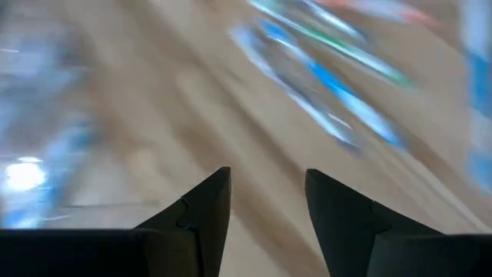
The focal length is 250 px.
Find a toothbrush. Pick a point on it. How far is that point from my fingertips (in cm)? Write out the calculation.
Where the fingertips would meet: at (270, 184), depth ≈ 11.0 cm
Toothbrush: at (367, 115), depth ≈ 24.4 cm
Ahead = object depth - fingertip depth = 24.4 - 11.0 = 13.4 cm
Right of the fingertips ≈ 10.8 cm
Down from the fingertips ≈ -4.4 cm
Total distance = √(ahead² + right² + down²) = √(13.4² + 10.8² + (-4.4)²) = 17.8 cm
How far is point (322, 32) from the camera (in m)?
0.265
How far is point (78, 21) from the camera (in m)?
0.370
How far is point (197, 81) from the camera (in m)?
0.304
